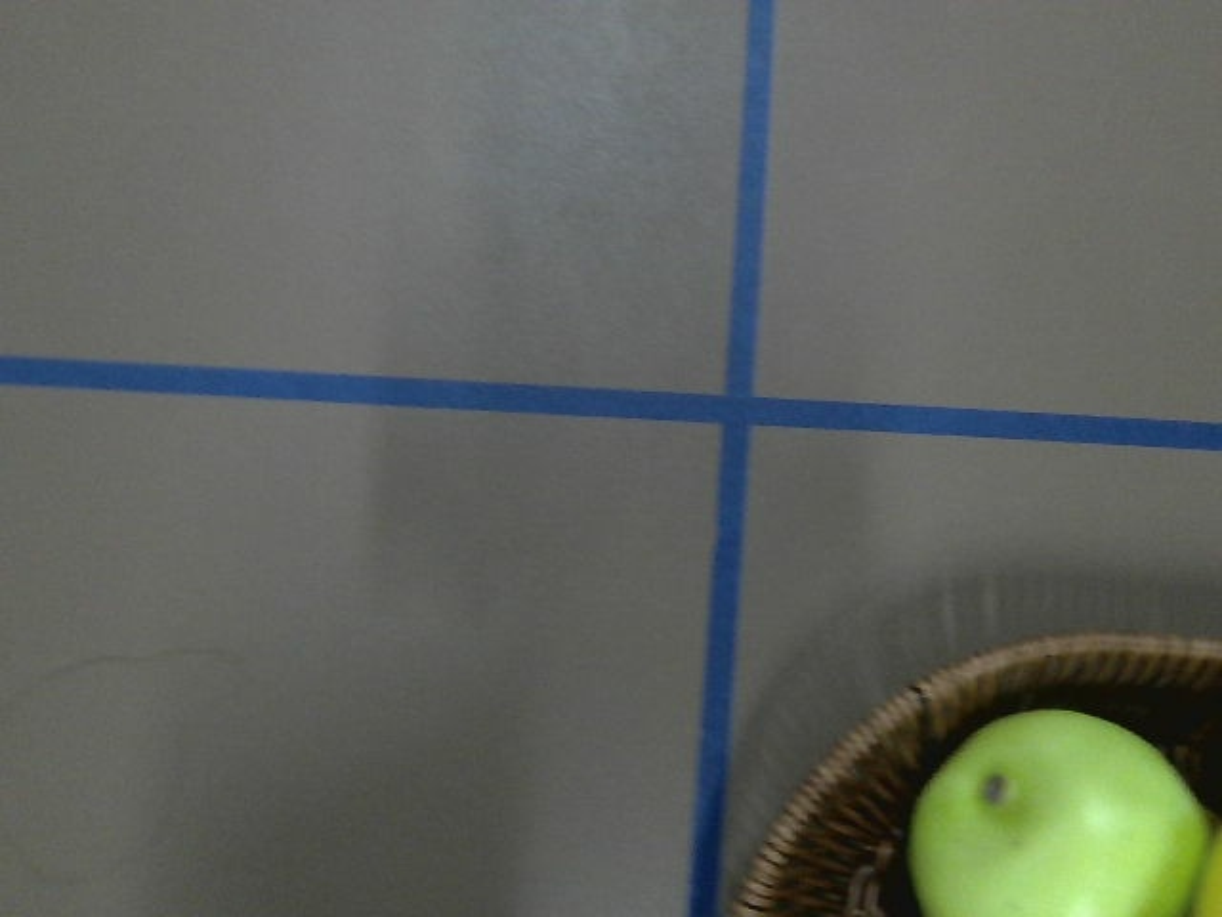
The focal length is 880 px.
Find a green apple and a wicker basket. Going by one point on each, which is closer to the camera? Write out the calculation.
Green apple: pixel (1054, 816), depth ~ 22.8 cm
Wicker basket: pixel (829, 860), depth ~ 26.0 cm
Compare the depths: 22.8 < 26.0
Answer: green apple
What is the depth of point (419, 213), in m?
0.299
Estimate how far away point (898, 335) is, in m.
0.314
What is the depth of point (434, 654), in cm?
28.3
